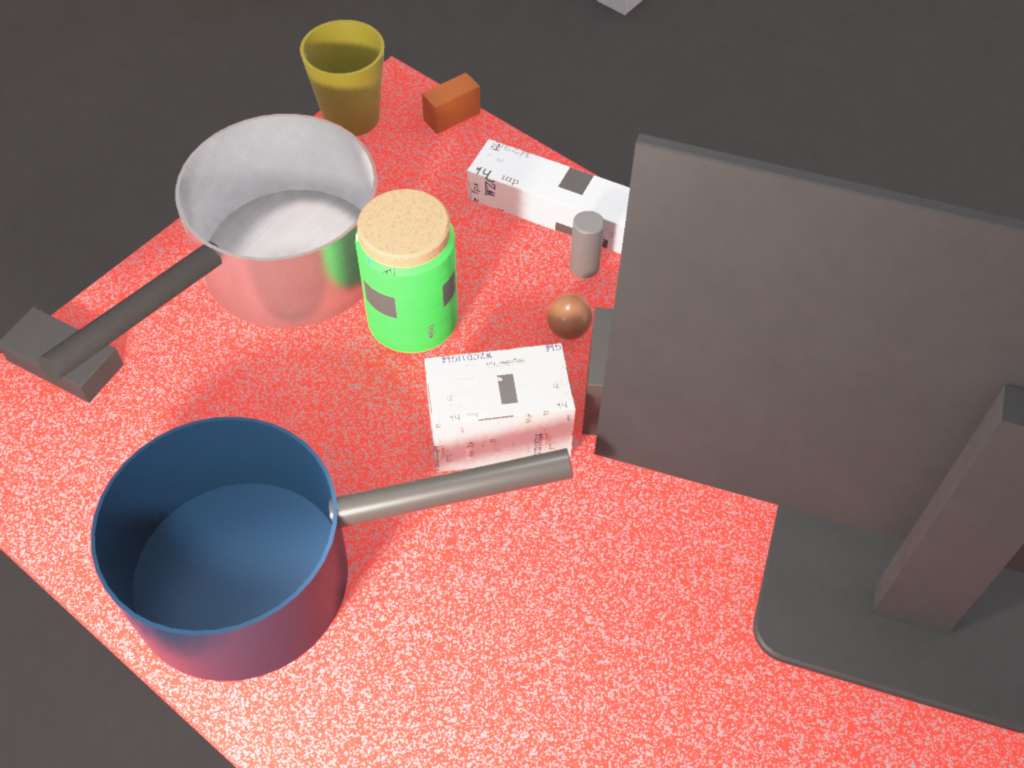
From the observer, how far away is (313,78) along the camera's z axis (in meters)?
1.10

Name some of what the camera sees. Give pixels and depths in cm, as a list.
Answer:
- cup [341,55]: 114.5 cm
- box [545,191]: 106.5 cm

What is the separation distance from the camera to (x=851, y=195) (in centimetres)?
58.3

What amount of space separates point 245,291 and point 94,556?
0.28 metres

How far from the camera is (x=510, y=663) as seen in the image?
0.85 m

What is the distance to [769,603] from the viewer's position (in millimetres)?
872

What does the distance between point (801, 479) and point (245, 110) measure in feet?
5.78

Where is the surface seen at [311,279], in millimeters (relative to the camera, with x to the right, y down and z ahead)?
(-168, -87, 975)

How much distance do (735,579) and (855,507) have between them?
12.6 cm

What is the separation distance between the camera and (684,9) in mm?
2475

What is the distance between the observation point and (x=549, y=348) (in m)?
0.93

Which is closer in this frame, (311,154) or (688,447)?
(688,447)

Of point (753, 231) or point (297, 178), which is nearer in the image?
point (753, 231)

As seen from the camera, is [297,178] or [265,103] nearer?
[297,178]

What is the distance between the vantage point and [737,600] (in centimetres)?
88.4

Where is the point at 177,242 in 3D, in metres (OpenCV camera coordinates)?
(-0.309, -0.131, 1.077)

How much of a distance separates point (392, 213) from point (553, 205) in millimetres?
192

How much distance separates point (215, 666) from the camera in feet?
2.68
